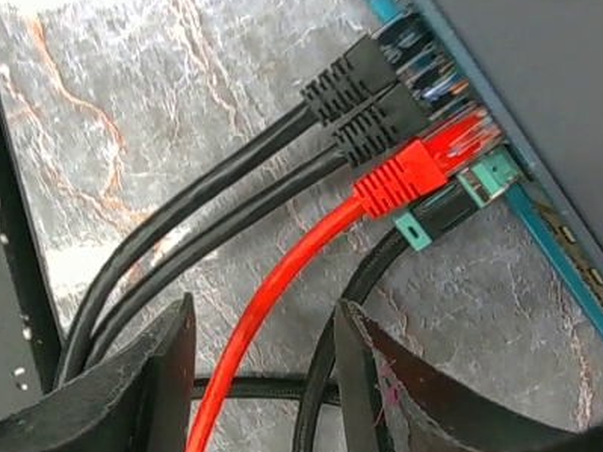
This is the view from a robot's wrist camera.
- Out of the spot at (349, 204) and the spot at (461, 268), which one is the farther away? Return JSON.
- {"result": "spot at (461, 268)"}
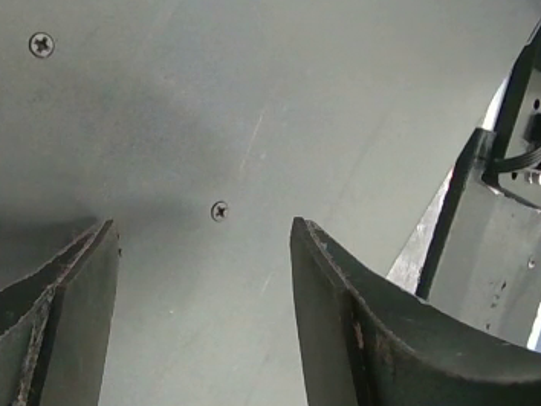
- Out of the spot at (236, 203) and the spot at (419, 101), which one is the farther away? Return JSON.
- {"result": "spot at (419, 101)"}
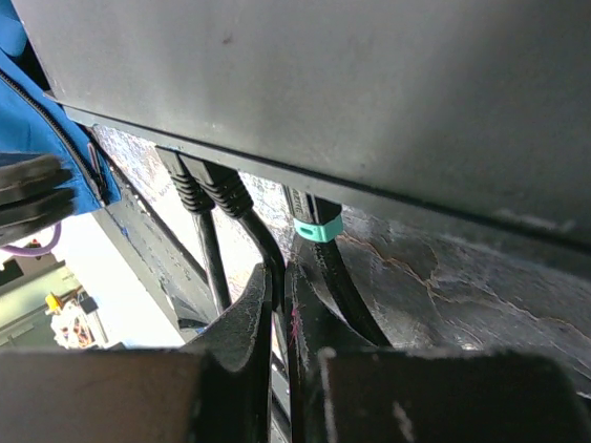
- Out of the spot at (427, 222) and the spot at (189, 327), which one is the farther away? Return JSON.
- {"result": "spot at (189, 327)"}
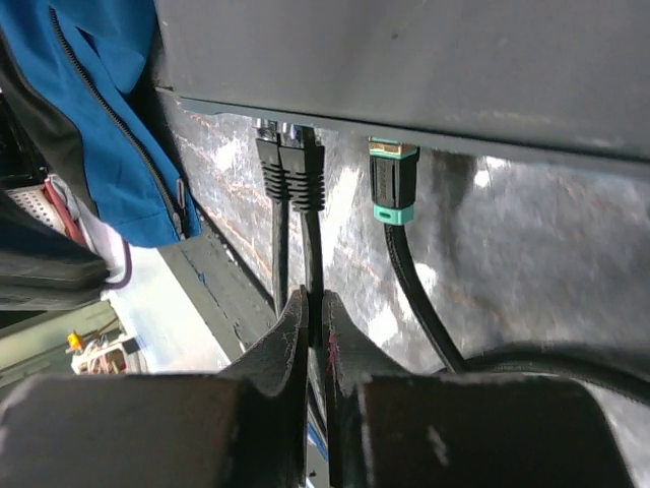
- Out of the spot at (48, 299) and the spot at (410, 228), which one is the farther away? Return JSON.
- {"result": "spot at (410, 228)"}
